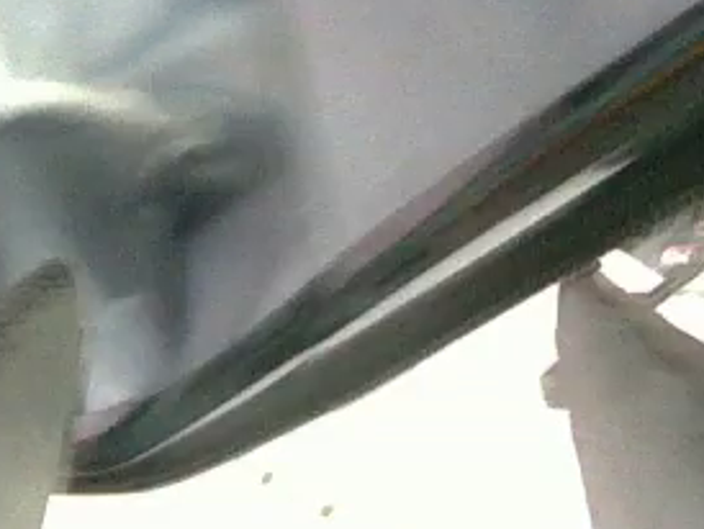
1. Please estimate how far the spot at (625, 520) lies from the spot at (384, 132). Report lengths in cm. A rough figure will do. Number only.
18
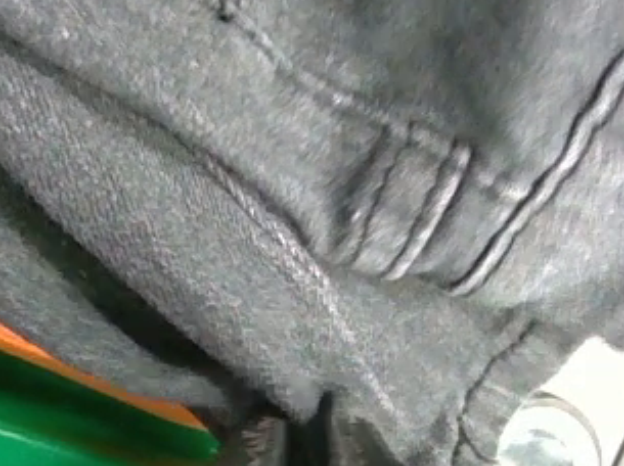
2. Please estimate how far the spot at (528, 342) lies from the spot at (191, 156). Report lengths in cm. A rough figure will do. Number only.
7
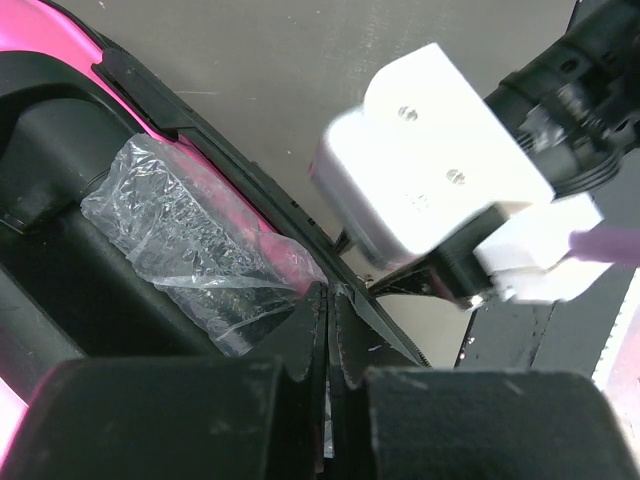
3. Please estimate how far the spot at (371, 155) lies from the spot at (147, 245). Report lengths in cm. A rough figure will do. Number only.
11
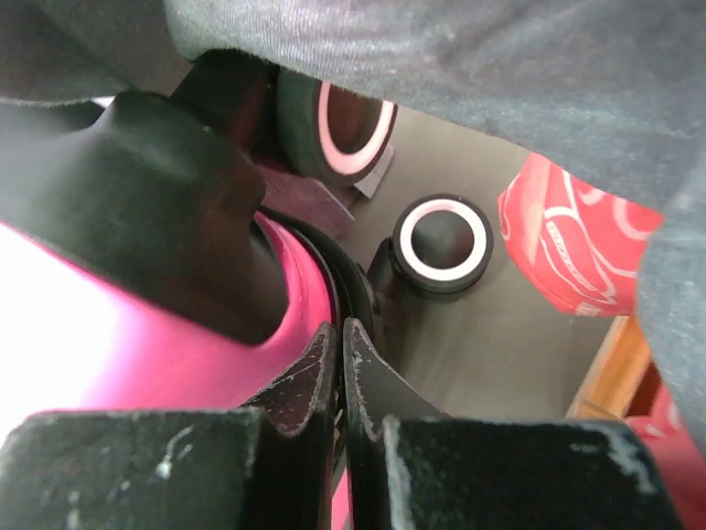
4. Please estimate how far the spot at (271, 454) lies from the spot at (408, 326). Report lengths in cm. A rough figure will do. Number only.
24
